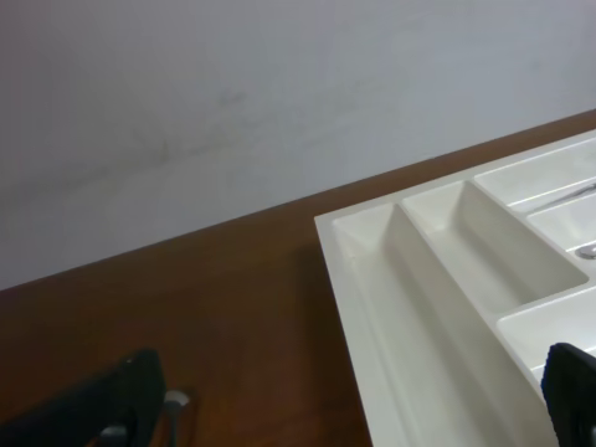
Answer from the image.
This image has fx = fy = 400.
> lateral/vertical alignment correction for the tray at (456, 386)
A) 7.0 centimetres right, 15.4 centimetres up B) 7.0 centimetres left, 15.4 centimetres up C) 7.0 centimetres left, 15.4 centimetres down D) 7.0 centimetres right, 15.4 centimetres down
D
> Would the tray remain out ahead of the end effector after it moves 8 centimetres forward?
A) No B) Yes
B
